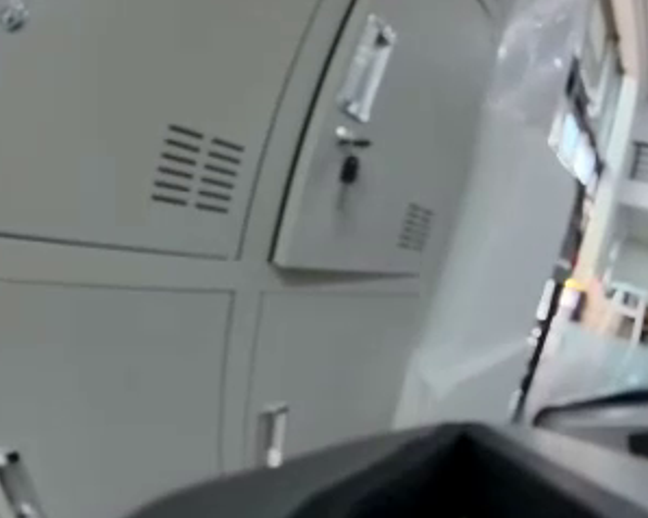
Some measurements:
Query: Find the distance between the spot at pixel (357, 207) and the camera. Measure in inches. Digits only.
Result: 15
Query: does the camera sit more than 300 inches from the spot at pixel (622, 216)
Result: Nope.
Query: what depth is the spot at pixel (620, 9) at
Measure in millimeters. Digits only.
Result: 2405
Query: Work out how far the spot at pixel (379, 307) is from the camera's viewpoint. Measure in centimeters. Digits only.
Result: 46
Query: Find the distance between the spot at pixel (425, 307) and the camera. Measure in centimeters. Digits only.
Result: 53
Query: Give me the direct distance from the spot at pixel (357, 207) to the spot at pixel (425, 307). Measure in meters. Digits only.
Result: 0.25
